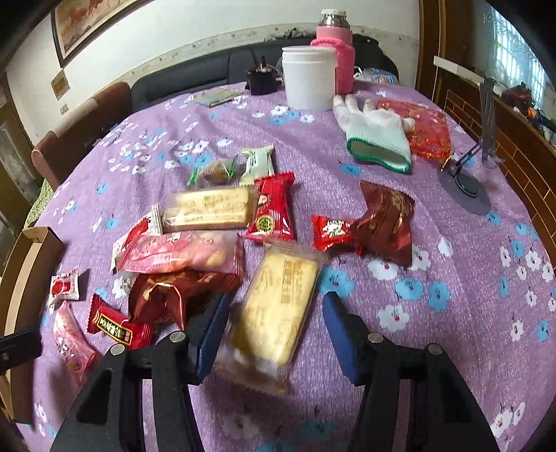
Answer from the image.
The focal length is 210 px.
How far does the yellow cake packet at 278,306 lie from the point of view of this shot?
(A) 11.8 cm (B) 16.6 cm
(A) 11.8 cm
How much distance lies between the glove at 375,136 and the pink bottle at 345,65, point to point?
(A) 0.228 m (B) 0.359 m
(A) 0.228 m
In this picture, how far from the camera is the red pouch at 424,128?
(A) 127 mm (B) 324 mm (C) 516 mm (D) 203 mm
(D) 203 mm
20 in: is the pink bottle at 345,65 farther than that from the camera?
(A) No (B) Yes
(A) No
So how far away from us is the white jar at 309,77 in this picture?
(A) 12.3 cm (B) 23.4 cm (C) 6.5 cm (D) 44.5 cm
(B) 23.4 cm
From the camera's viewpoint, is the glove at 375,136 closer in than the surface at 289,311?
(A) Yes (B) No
(B) No
